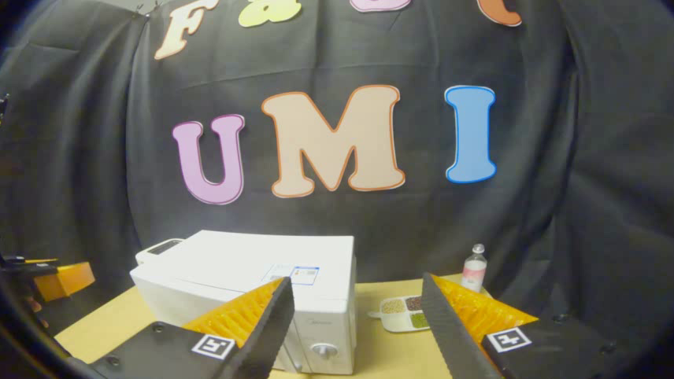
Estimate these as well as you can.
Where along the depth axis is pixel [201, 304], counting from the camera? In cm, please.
Estimated at 33.3 centimeters.
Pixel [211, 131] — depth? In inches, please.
That's 27.3 inches.
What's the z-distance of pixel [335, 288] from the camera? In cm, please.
Pixel [335, 288] sits about 36.0 centimeters away.
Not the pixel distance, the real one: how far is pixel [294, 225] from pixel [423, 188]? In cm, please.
Just about 38.8 centimeters.
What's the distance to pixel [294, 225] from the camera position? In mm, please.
Depth: 724 millimeters.
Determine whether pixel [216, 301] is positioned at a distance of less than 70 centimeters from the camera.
yep
